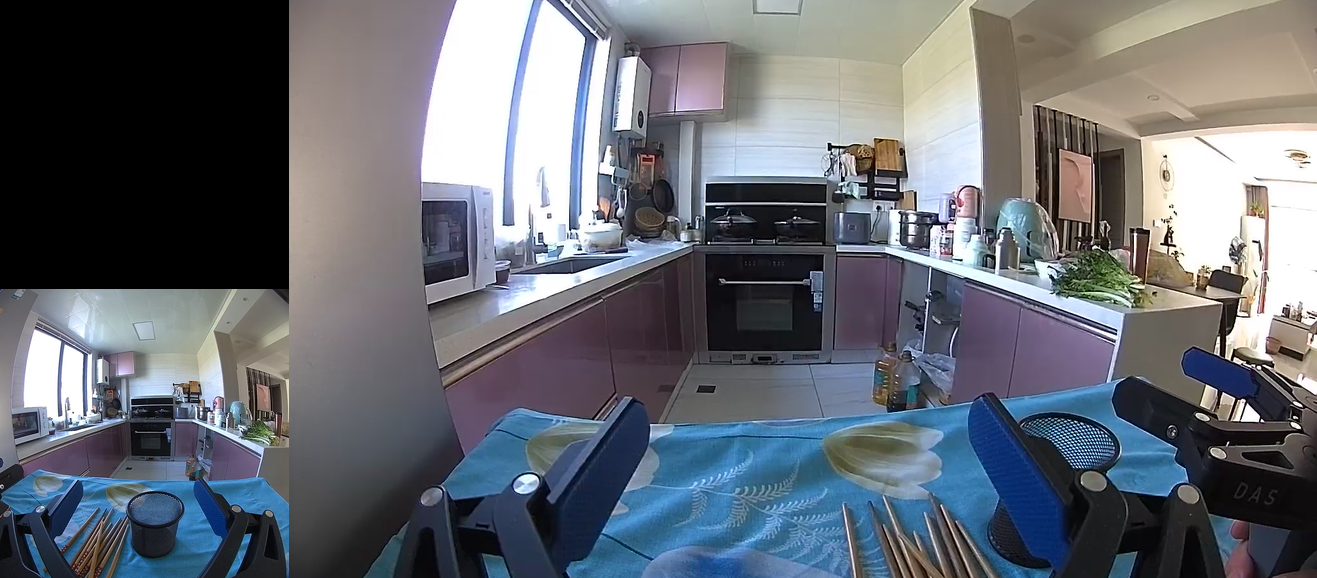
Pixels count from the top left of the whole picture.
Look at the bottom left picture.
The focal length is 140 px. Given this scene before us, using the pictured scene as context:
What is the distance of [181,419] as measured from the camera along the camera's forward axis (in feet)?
7.997

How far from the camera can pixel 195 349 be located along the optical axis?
7.758ft

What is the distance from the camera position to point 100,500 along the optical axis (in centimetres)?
33.6

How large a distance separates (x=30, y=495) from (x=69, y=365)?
217.9 cm

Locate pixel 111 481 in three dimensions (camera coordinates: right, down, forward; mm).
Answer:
(-107, 154, 416)

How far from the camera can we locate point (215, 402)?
5.628ft

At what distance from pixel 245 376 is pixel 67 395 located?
3865mm

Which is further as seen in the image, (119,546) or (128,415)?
(128,415)

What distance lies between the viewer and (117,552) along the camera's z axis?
0.560 feet

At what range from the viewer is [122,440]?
2.476 meters

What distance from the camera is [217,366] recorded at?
1.647 m

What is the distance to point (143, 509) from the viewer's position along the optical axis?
20.7 cm

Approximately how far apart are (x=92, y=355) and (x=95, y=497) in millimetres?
2669

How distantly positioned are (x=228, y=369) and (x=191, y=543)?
6.696ft

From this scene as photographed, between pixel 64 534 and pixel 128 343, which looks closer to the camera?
pixel 64 534

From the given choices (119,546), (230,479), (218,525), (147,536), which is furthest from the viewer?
(230,479)

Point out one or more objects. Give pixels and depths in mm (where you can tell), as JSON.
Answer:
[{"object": "black mesh cup", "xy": [154, 525]}, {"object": "chopsticks", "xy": [95, 539], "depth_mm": 194}]

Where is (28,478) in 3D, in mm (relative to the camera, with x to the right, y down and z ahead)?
(-479, 176, 388)
